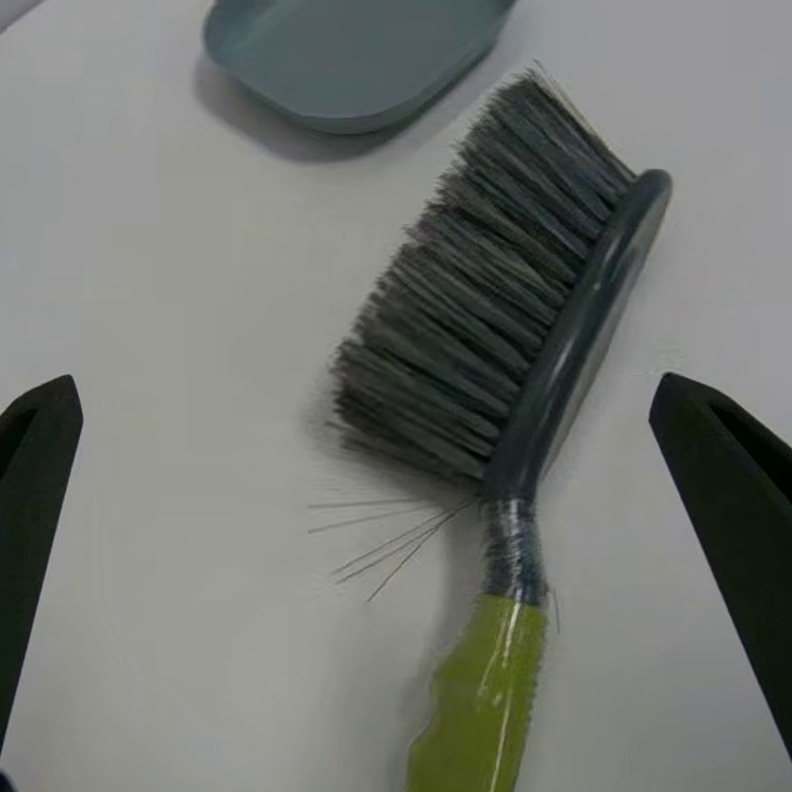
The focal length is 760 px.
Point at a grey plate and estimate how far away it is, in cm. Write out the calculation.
Pixel: (347, 62)
Endpoints: (219, 66), (471, 66)
Span in pixels = 471 - 219 = 252 px
Physical span ≈ 12.0 cm
Depth = focal length × physical span / span in pixels = 760 × 12.0 / 252 = 36.2 cm
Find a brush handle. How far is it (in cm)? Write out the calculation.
Pixel: (467, 747)
Endpoints: (444, 660), (535, 687)
Span in pixels = √((535 - 444)² + (687 - 660)²) = 95 px
Physical span ≈ 2.5 cm
Depth = focal length × physical span / span in pixels = 760 × 2.5 / 95 = 20.0 cm
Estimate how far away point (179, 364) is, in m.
0.311
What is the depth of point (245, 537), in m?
0.271
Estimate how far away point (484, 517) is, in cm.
22.5
